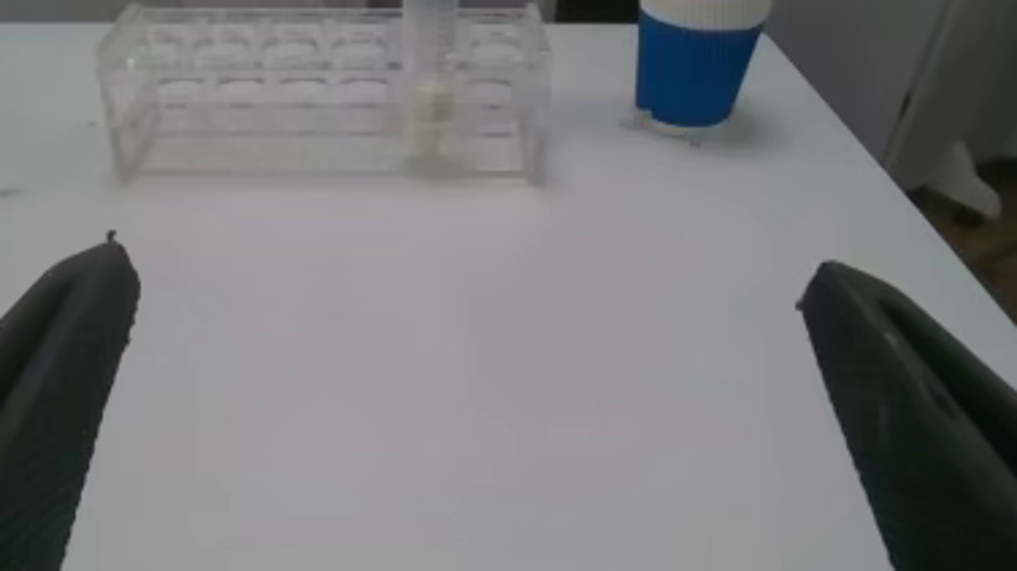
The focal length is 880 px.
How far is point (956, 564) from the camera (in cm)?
8.6
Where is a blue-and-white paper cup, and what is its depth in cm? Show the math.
Pixel: (701, 25)
Endpoints: (640, 40), (756, 44)
Apparent size = √((756 - 640)² + (44 - 40)²) = 116 px
True size ≈ 6.4 cm
Depth = focal length · true size / apparent size = 880 · 6.4 / 116 = 48.6 cm
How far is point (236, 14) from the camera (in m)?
0.510
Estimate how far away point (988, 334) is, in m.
0.378
